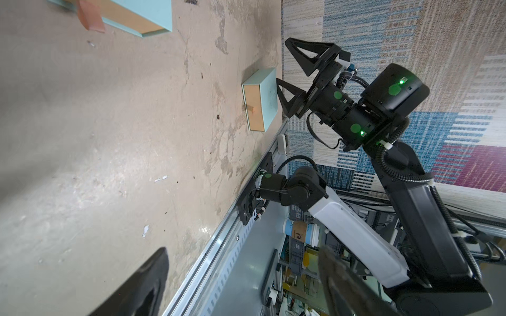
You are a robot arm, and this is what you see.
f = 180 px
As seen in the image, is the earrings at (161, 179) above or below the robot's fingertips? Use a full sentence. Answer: The earrings at (161, 179) appears above the robot's fingertips in the image.
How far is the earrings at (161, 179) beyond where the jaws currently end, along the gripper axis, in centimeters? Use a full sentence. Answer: Along where the gripper points, the separation between its tips and the earrings at (161, 179) is 9.1 centimeters.
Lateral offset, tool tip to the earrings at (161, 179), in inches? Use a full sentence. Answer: For the fingers to line up with the earrings at (161, 179), the hand should shift 3.4 inches left.
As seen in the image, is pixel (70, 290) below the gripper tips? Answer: Yes.
